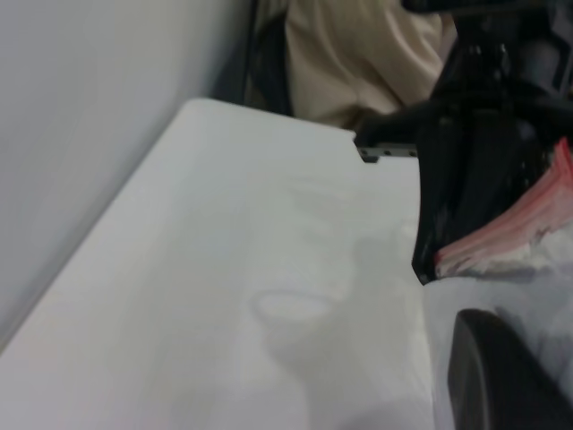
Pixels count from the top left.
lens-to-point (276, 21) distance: 83.9 cm
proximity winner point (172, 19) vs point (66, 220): point (66, 220)
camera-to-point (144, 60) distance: 55.6 cm
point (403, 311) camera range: 50.3 cm
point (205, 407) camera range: 39.4 cm
